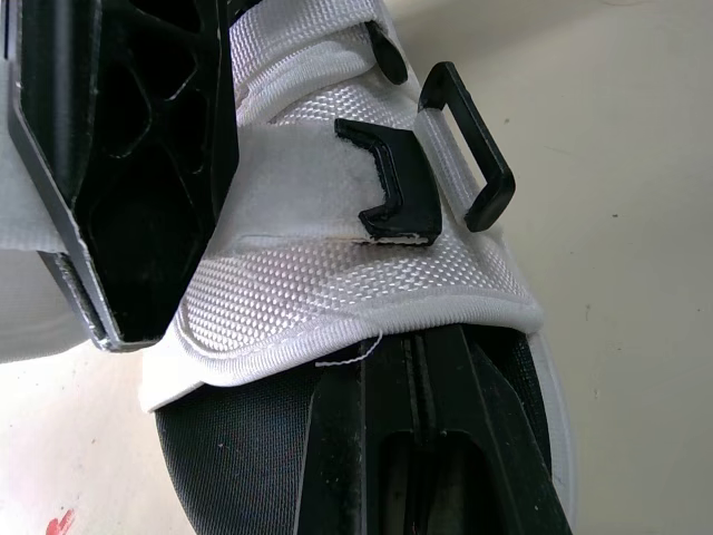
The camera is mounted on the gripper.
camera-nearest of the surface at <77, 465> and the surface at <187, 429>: The surface at <187, 429>
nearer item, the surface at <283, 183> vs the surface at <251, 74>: The surface at <283, 183>
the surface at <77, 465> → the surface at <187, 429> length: 96 mm
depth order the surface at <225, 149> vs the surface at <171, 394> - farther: The surface at <171, 394>
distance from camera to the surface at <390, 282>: 75 mm
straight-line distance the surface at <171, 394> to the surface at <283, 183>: 61 mm
